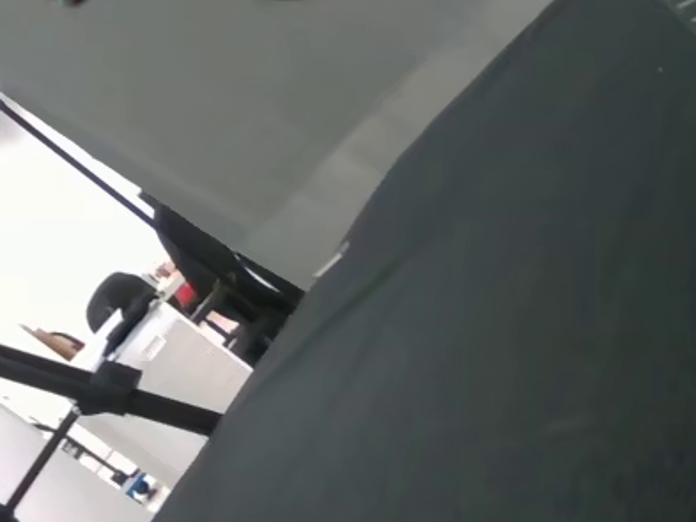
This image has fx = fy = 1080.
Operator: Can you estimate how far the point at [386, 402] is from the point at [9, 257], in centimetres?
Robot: It's about 720.6 cm.
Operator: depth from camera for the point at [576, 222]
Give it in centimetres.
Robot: 37.4 cm or so.
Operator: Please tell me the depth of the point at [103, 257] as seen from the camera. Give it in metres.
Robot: It's roughly 7.445 m from the lens.
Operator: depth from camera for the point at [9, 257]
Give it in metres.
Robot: The point at [9, 257] sits about 7.281 m away.
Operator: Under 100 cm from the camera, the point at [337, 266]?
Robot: Yes.
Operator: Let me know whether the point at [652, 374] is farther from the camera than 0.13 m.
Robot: Yes.
